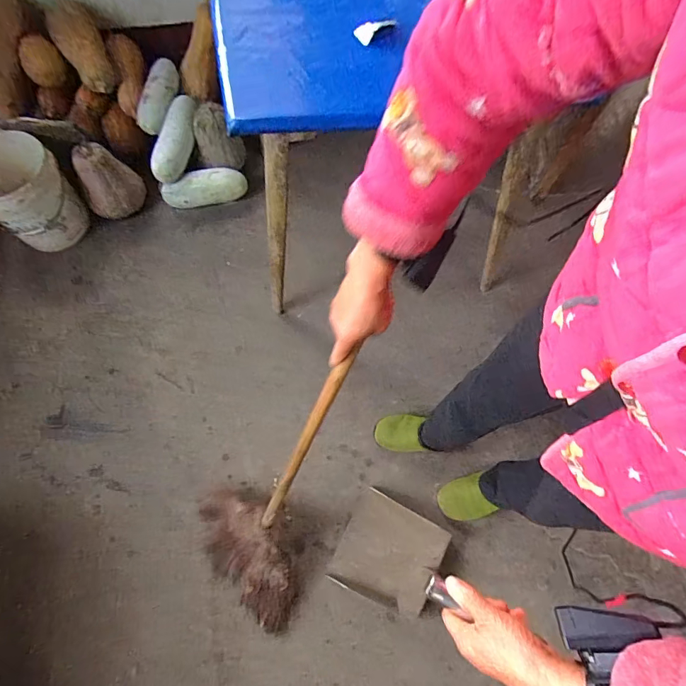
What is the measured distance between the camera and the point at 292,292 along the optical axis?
145.8 cm

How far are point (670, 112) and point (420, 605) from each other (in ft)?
3.788

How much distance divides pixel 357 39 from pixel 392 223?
2.166 feet

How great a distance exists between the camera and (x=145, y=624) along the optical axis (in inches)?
40.51

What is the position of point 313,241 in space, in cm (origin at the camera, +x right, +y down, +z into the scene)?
(-10.3, -34.0, 145.2)

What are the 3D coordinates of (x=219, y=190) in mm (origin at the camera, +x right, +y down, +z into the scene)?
(-467, -568, 1609)

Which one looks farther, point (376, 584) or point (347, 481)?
point (347, 481)

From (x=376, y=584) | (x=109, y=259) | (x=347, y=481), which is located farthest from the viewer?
(x=109, y=259)

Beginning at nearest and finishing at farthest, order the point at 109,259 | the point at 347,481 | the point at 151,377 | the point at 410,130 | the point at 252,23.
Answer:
1. the point at 410,130
2. the point at 252,23
3. the point at 347,481
4. the point at 151,377
5. the point at 109,259

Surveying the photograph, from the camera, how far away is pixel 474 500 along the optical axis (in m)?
1.132

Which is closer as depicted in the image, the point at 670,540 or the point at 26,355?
the point at 670,540

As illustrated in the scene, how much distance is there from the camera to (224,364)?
1.382m

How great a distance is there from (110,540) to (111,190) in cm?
117.2

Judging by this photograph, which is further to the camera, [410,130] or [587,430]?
[587,430]

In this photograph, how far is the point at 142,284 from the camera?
4.880 ft

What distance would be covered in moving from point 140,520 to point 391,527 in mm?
732

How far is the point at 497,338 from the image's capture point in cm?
137.2

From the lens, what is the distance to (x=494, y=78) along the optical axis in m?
0.294

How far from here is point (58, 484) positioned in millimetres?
1185

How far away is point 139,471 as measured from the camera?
4.006 feet

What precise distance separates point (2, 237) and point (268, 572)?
57.16 inches

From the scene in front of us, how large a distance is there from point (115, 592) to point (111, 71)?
1809 mm

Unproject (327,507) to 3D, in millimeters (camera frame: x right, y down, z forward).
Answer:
(-45, 479, 1158)
